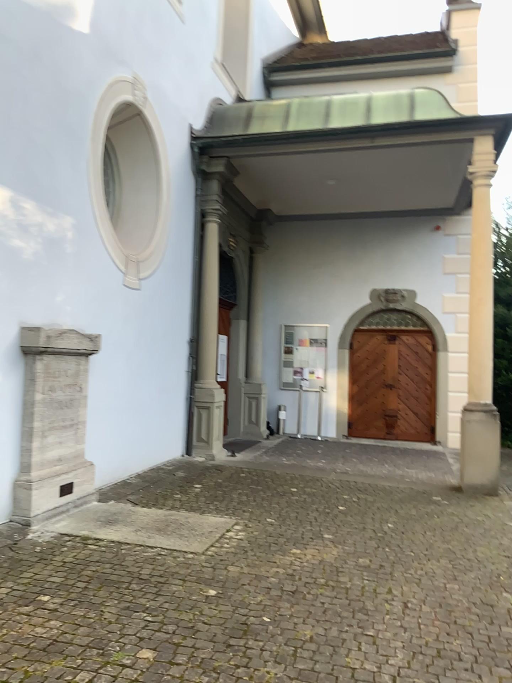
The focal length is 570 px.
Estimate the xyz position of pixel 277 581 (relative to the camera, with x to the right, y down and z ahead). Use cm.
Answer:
(14, 159, 363)

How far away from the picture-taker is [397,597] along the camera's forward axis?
342 centimetres

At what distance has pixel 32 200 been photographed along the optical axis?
473 centimetres

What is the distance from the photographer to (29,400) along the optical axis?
15.8 ft

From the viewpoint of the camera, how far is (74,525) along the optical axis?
4.57 metres

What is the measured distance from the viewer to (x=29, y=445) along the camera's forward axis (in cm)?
480

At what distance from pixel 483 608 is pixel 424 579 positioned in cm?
50

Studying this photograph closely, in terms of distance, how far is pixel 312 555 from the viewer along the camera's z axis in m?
4.22

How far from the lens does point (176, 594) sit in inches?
132

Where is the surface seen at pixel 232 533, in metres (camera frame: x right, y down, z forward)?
(-0.19, 1.63, 4.63)

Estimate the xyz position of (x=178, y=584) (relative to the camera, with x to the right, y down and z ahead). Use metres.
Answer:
(-0.47, 1.56, 3.52)

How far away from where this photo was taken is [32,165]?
4.72m

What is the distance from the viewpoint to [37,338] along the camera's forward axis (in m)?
4.84

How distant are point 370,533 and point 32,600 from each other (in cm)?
280

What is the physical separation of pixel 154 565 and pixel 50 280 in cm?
259
